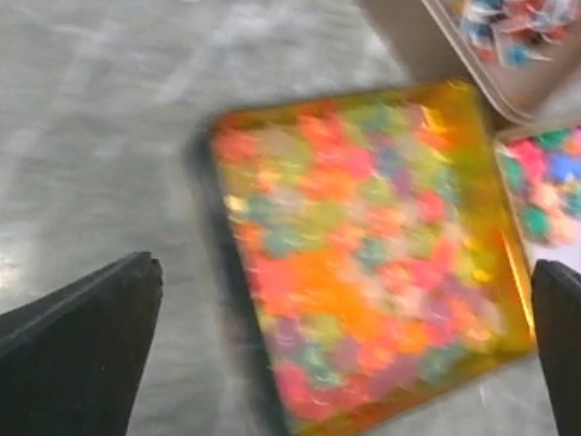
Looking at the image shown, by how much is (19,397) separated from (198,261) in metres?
0.263

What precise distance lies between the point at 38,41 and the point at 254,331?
0.605 feet

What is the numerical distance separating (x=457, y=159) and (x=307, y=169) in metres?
0.100

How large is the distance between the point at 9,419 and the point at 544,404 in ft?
1.350

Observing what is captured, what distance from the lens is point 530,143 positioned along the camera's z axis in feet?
1.443

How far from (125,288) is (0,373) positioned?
0.139ft

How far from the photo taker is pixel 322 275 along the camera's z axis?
1.231ft

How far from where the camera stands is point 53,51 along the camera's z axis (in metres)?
0.349

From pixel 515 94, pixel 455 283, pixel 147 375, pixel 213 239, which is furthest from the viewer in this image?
pixel 515 94

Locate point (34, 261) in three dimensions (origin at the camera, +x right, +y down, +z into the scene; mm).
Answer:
(-119, 20, 329)

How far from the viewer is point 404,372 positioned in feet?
1.265

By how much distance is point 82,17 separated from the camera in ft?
1.173

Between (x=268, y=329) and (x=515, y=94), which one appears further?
(x=515, y=94)

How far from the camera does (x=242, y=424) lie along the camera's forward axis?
0.354 metres

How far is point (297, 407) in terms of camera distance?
0.354 m

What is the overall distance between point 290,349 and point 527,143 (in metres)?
0.216

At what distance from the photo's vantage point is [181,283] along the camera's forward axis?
0.354 meters

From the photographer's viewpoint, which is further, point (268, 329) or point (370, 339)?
point (370, 339)

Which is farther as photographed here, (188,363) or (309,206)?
(309,206)

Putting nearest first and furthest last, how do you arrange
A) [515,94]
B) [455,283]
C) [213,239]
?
[213,239], [455,283], [515,94]

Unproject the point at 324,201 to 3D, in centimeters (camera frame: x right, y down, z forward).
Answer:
(2.0, -0.9, 38.3)

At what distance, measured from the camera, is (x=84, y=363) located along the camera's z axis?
0.117 m

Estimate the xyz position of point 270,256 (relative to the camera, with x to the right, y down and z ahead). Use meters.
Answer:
(-0.010, 0.020, 0.366)
